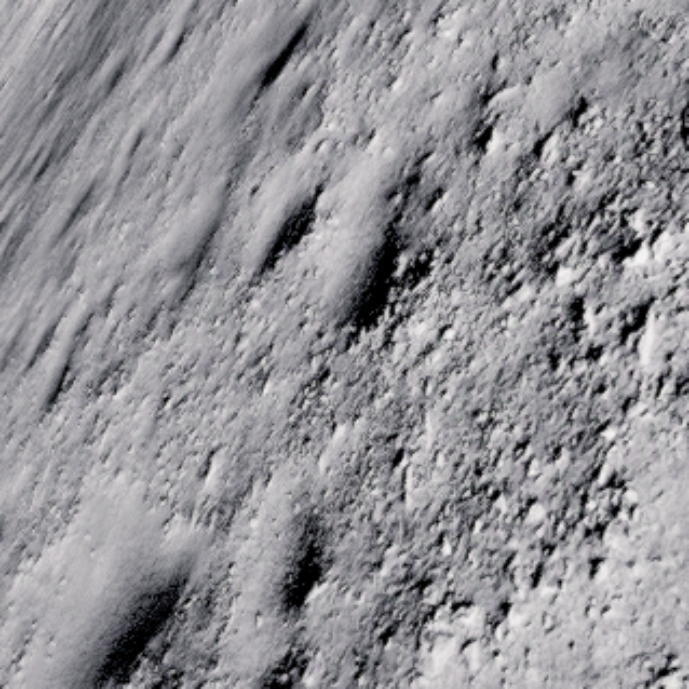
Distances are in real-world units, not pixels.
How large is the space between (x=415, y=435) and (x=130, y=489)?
248 cm

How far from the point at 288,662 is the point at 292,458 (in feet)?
2.88

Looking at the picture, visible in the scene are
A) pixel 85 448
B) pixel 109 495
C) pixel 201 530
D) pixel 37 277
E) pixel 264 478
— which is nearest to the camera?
pixel 264 478

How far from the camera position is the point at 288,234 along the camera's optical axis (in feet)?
14.0

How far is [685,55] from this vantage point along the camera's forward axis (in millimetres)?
2486

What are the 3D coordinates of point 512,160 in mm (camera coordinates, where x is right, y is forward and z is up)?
(757, 3001, 830)

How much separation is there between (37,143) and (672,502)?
12.5 m

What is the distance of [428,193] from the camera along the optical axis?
133 inches

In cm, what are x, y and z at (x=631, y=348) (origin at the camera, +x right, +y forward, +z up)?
(97, 230, -1)

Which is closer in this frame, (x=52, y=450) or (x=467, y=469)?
(x=467, y=469)

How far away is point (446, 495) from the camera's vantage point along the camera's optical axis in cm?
270

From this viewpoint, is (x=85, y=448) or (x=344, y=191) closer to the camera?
(x=344, y=191)

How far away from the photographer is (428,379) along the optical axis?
9.72ft

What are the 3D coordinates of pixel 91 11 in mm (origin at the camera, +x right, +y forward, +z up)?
(-5080, 13497, 6727)

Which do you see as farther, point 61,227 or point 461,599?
point 61,227

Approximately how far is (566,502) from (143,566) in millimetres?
2763

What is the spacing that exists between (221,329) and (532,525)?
2648 mm

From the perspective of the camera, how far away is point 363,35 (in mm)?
4434

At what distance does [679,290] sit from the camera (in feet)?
7.32

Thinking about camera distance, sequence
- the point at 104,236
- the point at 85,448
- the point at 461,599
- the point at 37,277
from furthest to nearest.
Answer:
the point at 37,277, the point at 104,236, the point at 85,448, the point at 461,599

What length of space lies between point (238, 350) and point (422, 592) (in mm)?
2046

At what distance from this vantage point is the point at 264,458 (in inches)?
144

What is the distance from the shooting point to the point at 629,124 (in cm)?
258
